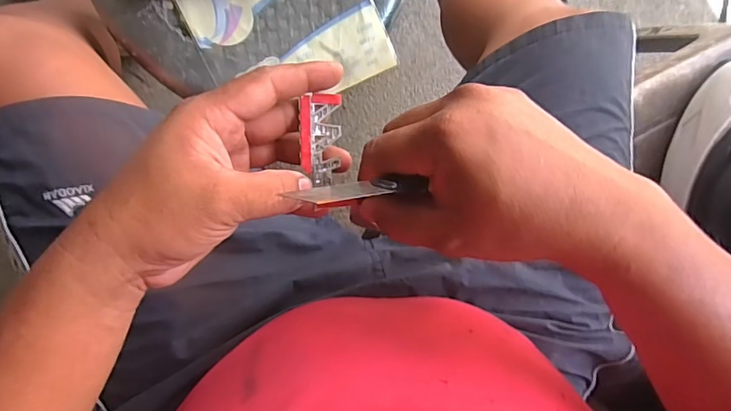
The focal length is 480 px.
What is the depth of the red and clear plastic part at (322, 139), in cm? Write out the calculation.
Opposite edges: (320, 93), (320, 185)
Real span ≈ 5.9 cm
Span in pixels = 185 − 93 = 92 px
Distance from the camera = focal length × real span / span in pixels = 480 × 5.9 / 92 = 30.8 cm
